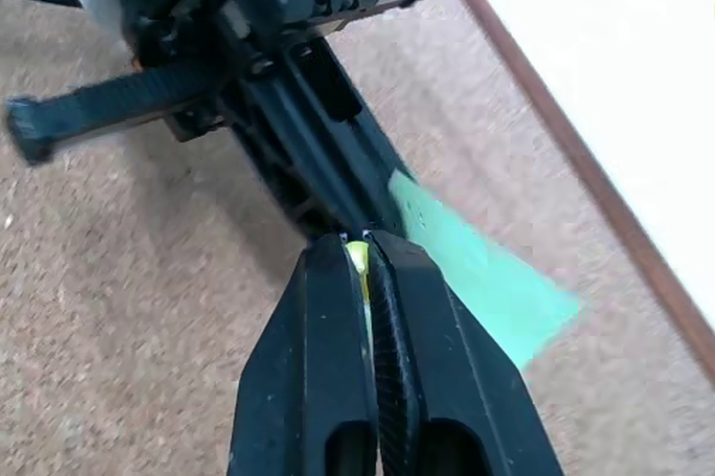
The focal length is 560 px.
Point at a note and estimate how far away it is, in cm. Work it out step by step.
Position in the image: (476, 264)
Edges: (391, 176), (553, 338)
Size in the image = √((553 − 391)² + (338 − 176)²) = 229 px
Real size ≈ 5.0 cm
Depth = focal length × real size ÷ size in the image = 560 × 5.0 ÷ 229 = 12.2 cm
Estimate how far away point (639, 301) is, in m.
0.229
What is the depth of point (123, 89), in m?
0.123
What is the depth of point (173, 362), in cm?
15.2
